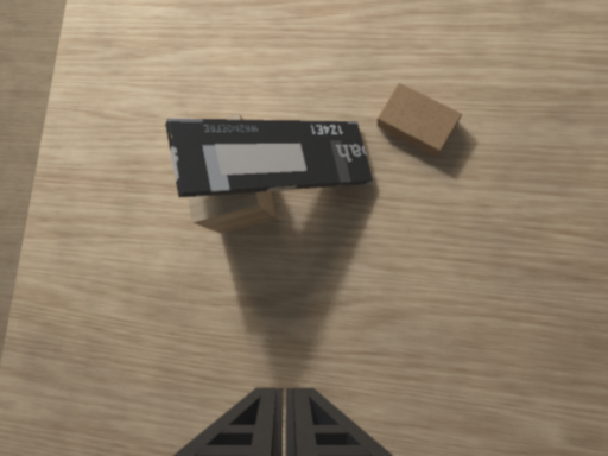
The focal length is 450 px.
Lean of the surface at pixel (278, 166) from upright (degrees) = 52
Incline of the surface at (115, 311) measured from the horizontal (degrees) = 0
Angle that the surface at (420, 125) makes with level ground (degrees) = 0
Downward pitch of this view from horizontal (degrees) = 78
